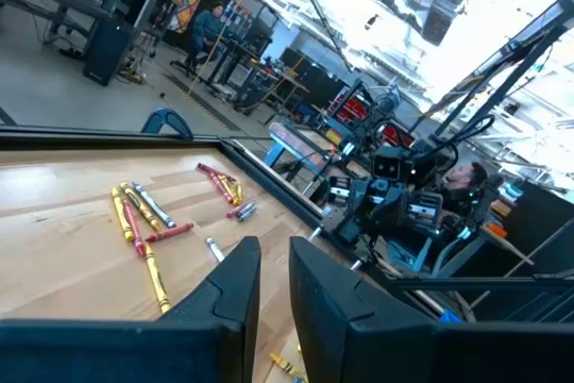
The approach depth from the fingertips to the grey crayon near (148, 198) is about 13 in.
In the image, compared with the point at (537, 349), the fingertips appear higher.
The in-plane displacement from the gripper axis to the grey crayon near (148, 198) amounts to 6 in left and 4 in down.
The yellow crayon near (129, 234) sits 12 in from the gripper's fingertips.
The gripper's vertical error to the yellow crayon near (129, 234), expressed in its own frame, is 4 in down.
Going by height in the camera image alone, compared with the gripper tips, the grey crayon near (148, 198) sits higher.
